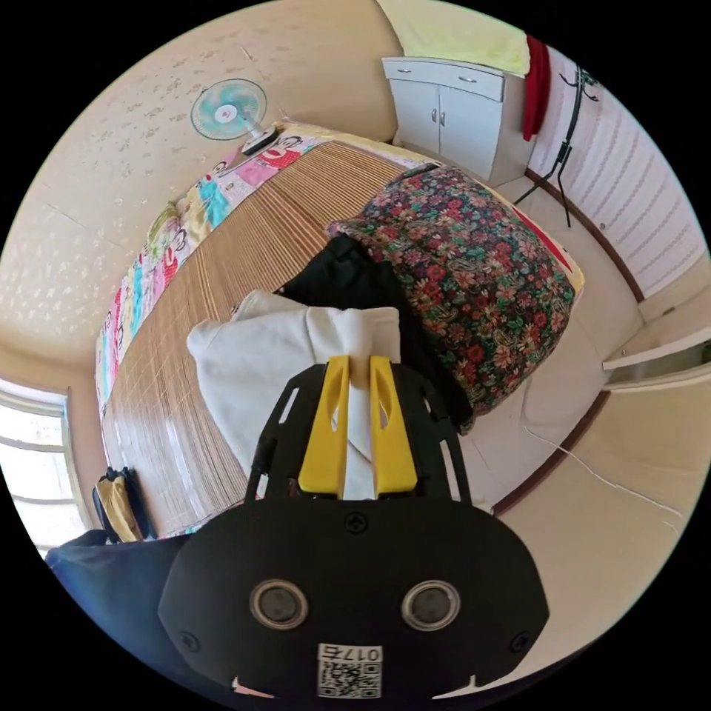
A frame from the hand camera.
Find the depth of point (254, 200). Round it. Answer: ~0.45 m.
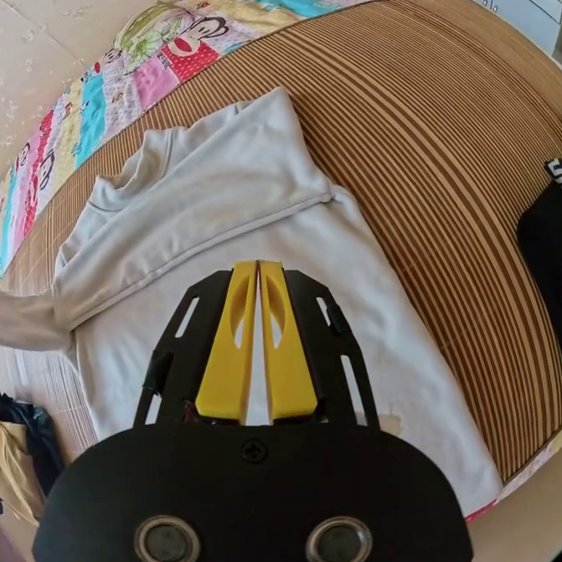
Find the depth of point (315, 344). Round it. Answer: ~0.08 m.
